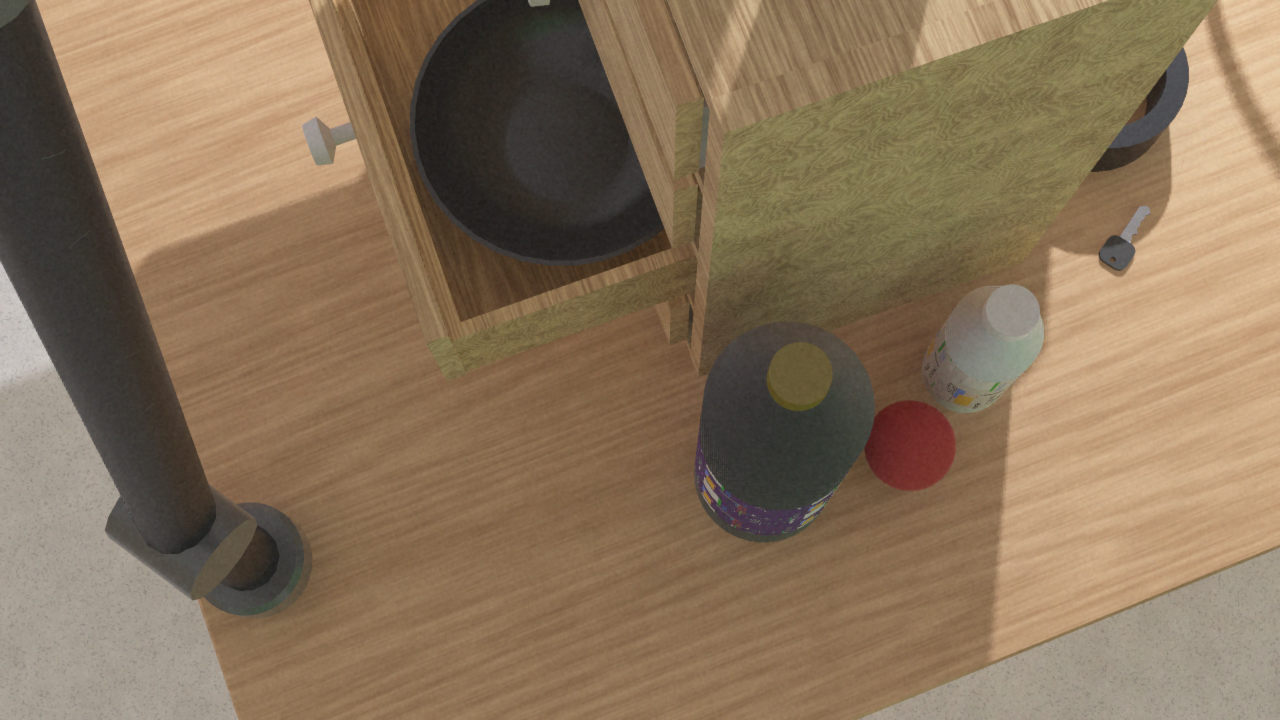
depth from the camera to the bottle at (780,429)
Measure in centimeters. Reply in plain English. The bottle at (780,429) sits about 86.9 cm away.
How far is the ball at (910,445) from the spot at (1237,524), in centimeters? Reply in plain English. I'd say 22.4 cm.
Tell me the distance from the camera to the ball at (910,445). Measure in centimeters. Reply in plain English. Roughly 108.8 cm.
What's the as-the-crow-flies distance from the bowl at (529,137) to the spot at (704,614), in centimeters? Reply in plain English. Straight line: 31.8 cm.
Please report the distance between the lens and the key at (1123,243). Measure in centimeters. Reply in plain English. Close to 116.8 cm.
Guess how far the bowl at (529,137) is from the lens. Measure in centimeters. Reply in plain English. 104.9 cm.
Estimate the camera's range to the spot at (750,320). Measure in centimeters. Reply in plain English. Maybe 104.5 cm.
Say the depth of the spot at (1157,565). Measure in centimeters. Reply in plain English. I'd estimate 112.7 cm.
